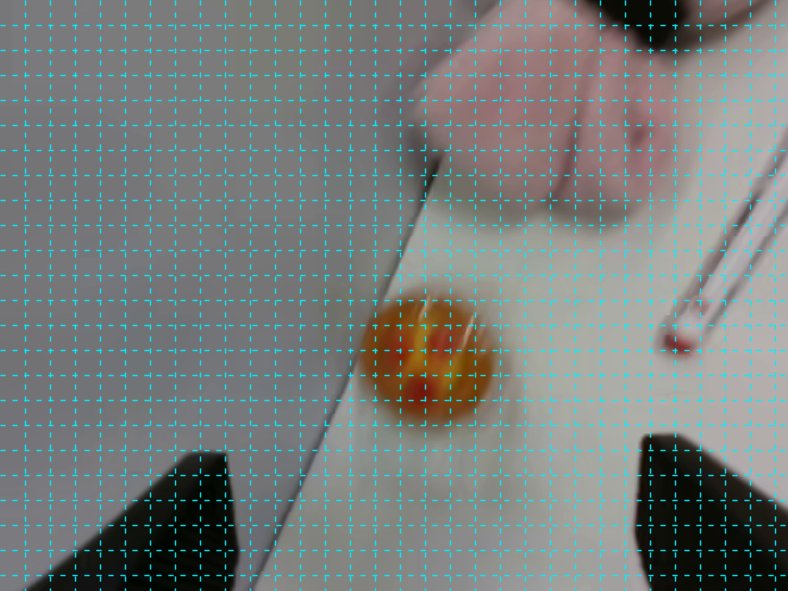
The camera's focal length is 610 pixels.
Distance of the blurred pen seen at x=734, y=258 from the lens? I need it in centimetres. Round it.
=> Roughly 29 centimetres.
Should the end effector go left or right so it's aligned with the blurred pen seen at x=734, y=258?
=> Right, judging by the image.
